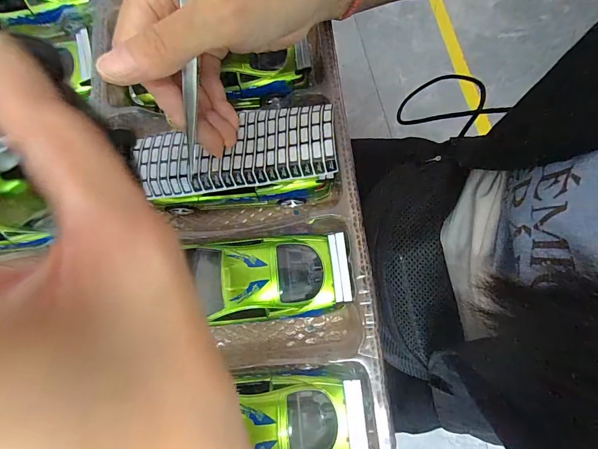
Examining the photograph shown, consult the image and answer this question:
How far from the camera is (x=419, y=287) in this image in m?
0.384

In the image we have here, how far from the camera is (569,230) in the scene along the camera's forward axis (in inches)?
8.39

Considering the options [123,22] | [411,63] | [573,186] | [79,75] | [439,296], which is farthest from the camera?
[411,63]

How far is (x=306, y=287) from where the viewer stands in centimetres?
22.4

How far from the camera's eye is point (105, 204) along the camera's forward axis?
0.081m

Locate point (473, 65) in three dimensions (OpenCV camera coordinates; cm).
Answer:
(56.5, -51.5, 115.6)

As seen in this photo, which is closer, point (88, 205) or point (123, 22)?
point (88, 205)

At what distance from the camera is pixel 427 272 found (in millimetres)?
383

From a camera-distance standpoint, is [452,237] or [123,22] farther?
[452,237]

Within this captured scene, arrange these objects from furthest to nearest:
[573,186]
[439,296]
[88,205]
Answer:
[439,296] → [573,186] → [88,205]

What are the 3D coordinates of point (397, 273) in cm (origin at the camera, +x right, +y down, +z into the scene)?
(11.0, 5.5, 39.9)

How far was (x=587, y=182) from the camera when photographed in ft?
0.677

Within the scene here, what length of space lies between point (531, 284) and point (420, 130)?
3.063ft

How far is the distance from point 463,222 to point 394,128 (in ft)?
2.694

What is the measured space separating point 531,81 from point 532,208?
1.107 metres

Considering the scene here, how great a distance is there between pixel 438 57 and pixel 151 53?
3.935 ft

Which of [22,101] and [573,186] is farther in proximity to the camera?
[573,186]

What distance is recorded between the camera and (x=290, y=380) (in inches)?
7.92

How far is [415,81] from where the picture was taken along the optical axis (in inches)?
45.56

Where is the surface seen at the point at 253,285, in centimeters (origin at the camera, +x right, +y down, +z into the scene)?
(-2.6, 3.4, 20.1)

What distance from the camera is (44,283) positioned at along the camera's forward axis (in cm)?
6.4

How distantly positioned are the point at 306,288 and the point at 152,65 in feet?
0.481

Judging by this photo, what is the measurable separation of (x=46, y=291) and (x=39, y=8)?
30.2 centimetres
